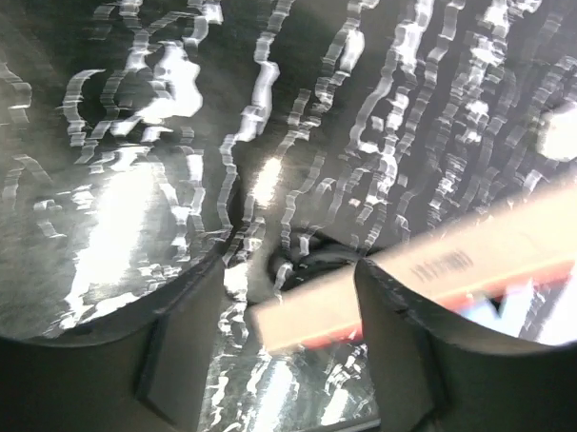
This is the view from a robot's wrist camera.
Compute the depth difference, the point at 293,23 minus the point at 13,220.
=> Around 0.041 m deeper.
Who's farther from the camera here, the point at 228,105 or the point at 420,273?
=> Probably the point at 228,105.
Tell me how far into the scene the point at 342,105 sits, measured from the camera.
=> I'd say 0.274 m.
